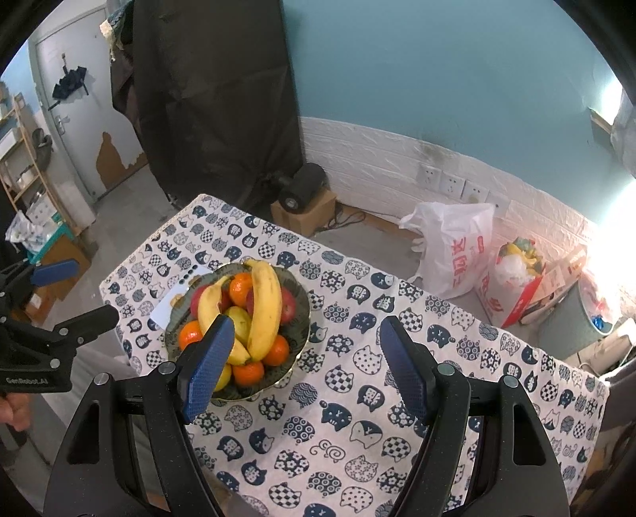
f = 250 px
Of the cat-print tablecloth @ <358, 418> and the dark patterned bowl @ <305, 306>, which is a longer way from the camera?
a: the dark patterned bowl
b: the cat-print tablecloth
a
Which of the two, the surface at <145, 259> or the surface at <257, 347>, is further from the camera?
a: the surface at <257, 347>
b: the surface at <145, 259>
b
depth from camera for the surface at <379, 96>
a: 65 centimetres
b: 37 centimetres
a
Tell me which of the surface at <176, 204> and the surface at <484, 270> sits nearer to the lens.
a: the surface at <176, 204>
b: the surface at <484, 270>
b
Please report the distance between the lens and the surface at <396, 452>.
a: 41 centimetres
b: 23 centimetres
c: 71 centimetres
d: 124 centimetres
b
The surface at <314, 226> is how far from the camera?
a: 103 centimetres
b: 492 centimetres
c: 225 centimetres
a
